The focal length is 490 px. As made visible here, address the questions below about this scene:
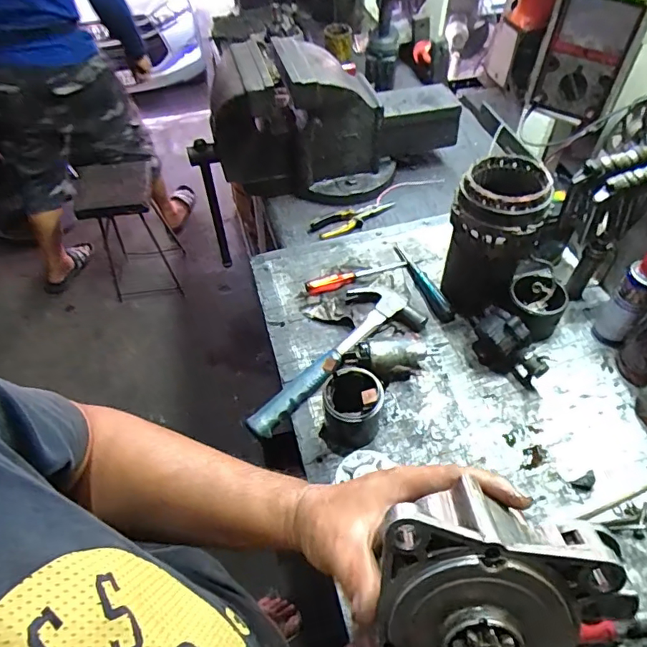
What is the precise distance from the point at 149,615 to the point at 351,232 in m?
0.81

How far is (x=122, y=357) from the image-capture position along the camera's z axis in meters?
1.82

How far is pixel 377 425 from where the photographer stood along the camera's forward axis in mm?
686

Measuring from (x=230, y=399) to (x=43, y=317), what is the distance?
2.604 ft

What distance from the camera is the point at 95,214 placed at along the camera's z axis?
155.6cm

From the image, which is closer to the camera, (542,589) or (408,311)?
(542,589)

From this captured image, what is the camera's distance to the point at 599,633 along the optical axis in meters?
0.50

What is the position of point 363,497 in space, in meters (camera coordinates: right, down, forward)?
(0.028, 0.122, 0.346)

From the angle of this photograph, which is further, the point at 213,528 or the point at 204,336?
the point at 204,336

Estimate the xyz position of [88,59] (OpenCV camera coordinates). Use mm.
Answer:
(-675, -757, 1411)

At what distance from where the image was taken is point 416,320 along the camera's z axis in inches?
31.65

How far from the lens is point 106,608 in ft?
0.81

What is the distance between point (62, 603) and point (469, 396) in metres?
0.61

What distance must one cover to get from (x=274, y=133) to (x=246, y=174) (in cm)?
10.5

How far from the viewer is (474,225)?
69.1cm

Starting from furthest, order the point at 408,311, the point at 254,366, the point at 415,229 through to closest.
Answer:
1. the point at 254,366
2. the point at 415,229
3. the point at 408,311

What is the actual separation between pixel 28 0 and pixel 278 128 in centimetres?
90.4

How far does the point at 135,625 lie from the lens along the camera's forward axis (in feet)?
0.83

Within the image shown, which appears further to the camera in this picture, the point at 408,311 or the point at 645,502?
the point at 408,311

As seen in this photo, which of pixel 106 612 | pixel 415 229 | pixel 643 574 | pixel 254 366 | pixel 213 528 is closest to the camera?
pixel 106 612

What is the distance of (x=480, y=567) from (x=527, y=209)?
52.4 centimetres

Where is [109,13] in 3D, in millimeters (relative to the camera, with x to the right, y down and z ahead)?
(-736, -1068, 1692)

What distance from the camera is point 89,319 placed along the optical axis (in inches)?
73.44
